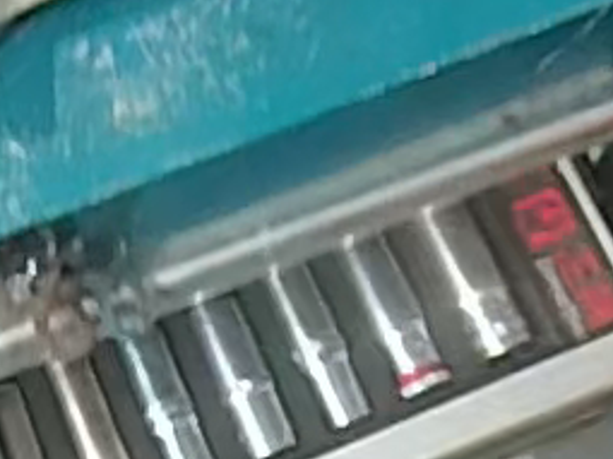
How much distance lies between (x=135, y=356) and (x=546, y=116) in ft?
0.67

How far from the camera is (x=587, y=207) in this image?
63.5 centimetres

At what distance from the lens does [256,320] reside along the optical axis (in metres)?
0.62

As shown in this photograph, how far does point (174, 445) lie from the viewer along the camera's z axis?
1.986ft

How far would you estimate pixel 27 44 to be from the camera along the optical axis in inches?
19.42

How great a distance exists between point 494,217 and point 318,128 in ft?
0.37

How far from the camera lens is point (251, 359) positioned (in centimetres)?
61.7

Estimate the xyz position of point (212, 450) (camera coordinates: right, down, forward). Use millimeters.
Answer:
(-41, 96, 604)

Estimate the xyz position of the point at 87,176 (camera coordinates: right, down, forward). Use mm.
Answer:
(-74, -18, 477)

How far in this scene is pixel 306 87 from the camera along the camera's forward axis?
1.605 ft

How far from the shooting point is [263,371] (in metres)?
0.62

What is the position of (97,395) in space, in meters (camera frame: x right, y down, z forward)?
(-0.091, 0.072, 0.610)

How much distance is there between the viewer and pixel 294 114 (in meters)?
0.49

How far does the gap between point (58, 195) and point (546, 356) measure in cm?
24.3

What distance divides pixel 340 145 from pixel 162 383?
138 millimetres

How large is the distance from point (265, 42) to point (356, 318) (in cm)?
16.9

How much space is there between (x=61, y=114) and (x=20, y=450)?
0.18m

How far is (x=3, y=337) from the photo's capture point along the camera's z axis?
52.3 cm
